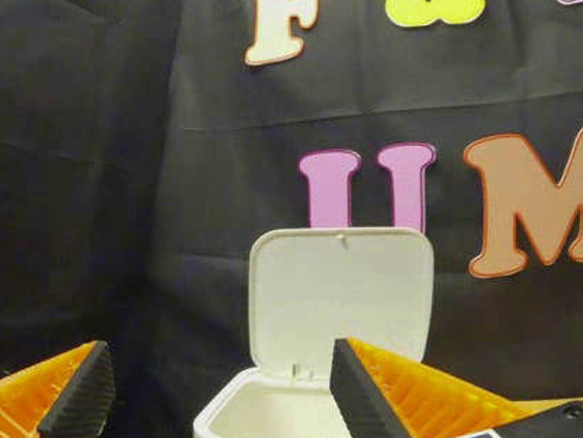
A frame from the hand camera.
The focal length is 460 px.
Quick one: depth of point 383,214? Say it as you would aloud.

Eighty-eight centimetres

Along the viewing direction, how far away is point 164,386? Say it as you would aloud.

One hundred thirteen centimetres

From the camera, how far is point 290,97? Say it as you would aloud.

Ninety-eight centimetres

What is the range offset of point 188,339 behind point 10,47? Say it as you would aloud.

Forty-six centimetres

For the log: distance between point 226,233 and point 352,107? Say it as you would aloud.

Forty-four centimetres

